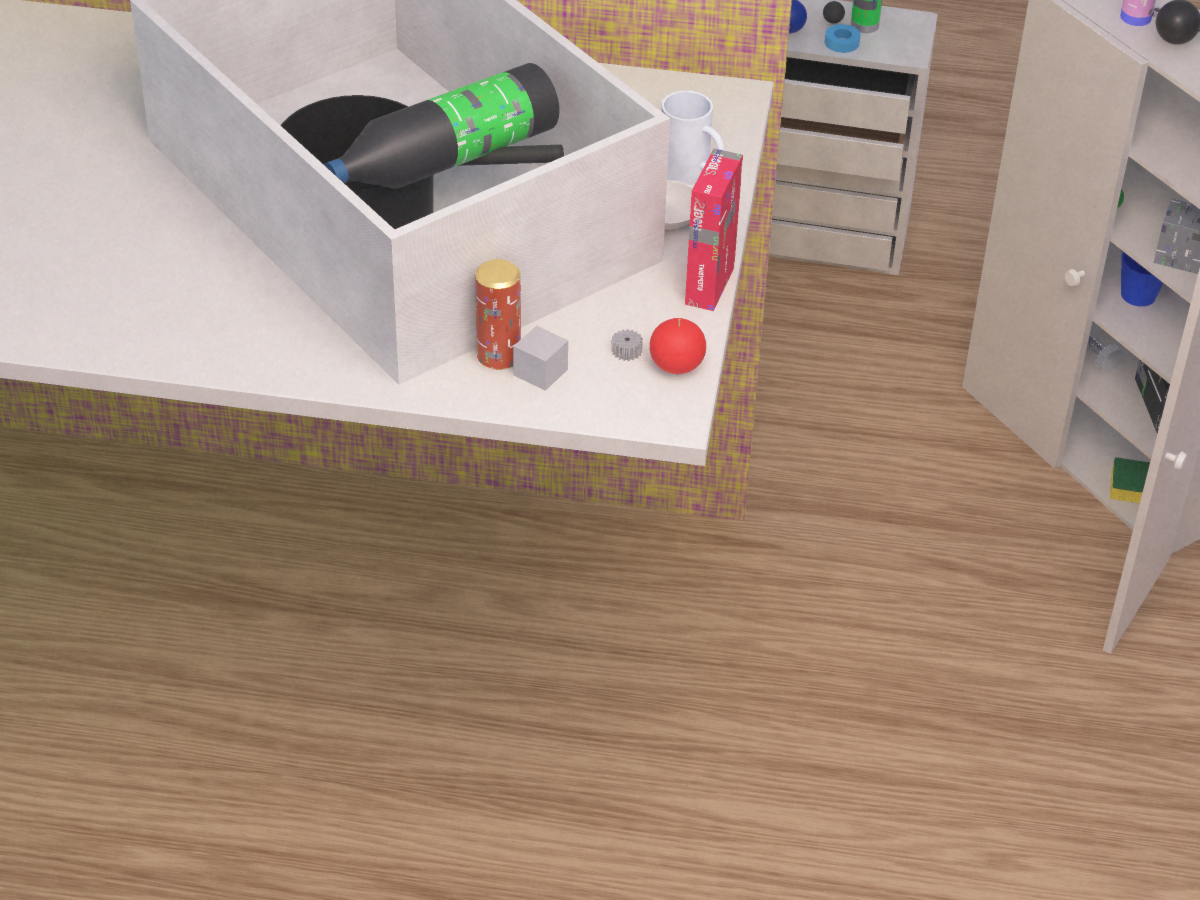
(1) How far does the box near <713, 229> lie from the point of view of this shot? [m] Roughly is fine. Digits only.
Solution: 2.8
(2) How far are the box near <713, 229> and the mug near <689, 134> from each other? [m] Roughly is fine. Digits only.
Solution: 0.3
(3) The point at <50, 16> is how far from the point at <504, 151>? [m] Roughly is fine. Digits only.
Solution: 0.8
